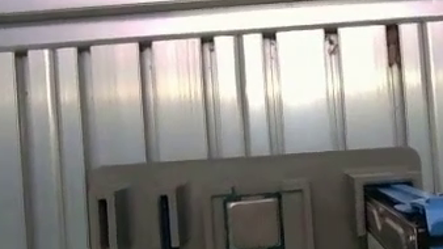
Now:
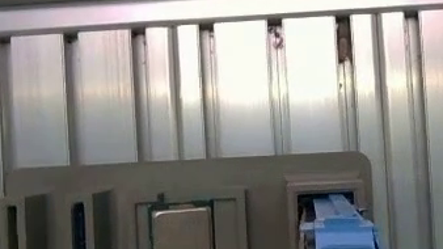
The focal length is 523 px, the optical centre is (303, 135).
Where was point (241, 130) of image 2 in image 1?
[302, 129]
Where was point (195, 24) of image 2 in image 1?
[259, 33]
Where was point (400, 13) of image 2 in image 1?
out of view
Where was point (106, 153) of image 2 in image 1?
[180, 151]
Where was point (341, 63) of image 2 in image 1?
[390, 67]
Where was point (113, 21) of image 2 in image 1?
[184, 31]
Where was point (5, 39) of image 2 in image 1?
[85, 48]
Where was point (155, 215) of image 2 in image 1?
[229, 206]
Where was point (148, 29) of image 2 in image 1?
[216, 38]
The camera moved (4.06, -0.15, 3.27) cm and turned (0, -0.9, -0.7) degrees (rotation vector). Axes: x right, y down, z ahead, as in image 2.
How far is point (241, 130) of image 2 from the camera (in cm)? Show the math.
Match in image 1: (302, 129)
Lens distortion: small
Without the rotation = (302, 129) rotated by (0, 0.9, 0.7) degrees = (310, 129)
Shift in x = 310 - 241 = 69 px
Pixels from centre = 310 - 303 = 7 px
Depth = (focal length * move right - pixels from centre * move ahead) / shift = (523 * 4.06 - 7 * 3.27) / 69 = (2123.38 - 22.89) / 69 = 2100.49 / 69 = 30.4 cm
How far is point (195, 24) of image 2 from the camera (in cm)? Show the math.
Match in image 1: (259, 33)
Lens distortion: small
Without the rotation = (259, 33) rotated by (0, 0.9, 0.7) degrees = (269, 33)
Shift in x = 269 - 195 = 74 px
Pixels from centre = 269 - 303 = -34 px
Depth = (focal length * move right - pixels from centre * move ahead) / shift = (523 * 4.06 - (-34) * 3.27) / 74 = (2123.38 - (-111.18)) / 74 = 2234.56 / 74 = 30.2 cm
